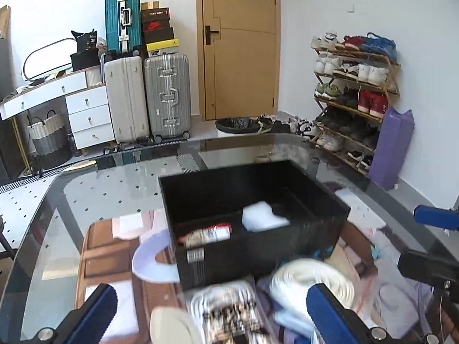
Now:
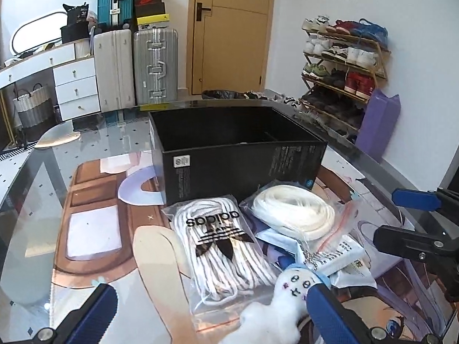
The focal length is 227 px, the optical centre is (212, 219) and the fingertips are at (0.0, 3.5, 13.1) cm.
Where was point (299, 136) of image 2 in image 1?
[320, 199]
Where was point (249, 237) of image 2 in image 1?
[265, 329]
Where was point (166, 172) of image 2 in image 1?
[179, 261]
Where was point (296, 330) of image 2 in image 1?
out of view
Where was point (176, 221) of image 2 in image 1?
[192, 308]
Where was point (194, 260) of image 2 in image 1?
out of view
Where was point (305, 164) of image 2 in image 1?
[327, 234]
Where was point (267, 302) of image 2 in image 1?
out of view
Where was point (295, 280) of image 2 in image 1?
out of view
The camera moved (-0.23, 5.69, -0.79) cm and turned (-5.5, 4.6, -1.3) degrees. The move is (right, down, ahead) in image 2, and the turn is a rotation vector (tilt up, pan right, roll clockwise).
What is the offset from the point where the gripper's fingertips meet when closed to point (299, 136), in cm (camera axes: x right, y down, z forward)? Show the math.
Match in image 1: (320, 199)
Lens distortion: too large to triangulate
Depth ≈ 25.2 cm
Right of the camera ≈ 10.7 cm
Down from the camera ≈ -10.1 cm
From the fingertips = (right, down, depth) − fingertips = (10.7, -10.1, 25.2) − (0.0, 3.5, 13.1) = (10.7, -13.6, 12.1) cm
Between the fingers? no
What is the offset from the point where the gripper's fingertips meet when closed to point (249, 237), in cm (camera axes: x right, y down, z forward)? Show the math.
Match in image 1: (265, 329)
Lens distortion: too large to triangulate
Depth ≈ 17.7 cm
Right of the camera = (x − centre x) × depth ÷ focal length = (249 − 212) × 17.7 ÷ 227 = 2.9 cm
Down from the camera = (y − centre y) × depth ÷ focal length = (237 − 219) × 17.7 ÷ 227 = 1.4 cm
From the fingertips = (right, down, depth) − fingertips = (2.9, 1.4, 17.7) − (0.0, 3.5, 13.1) = (2.9, -2.1, 4.6) cm
Between the fingers? no
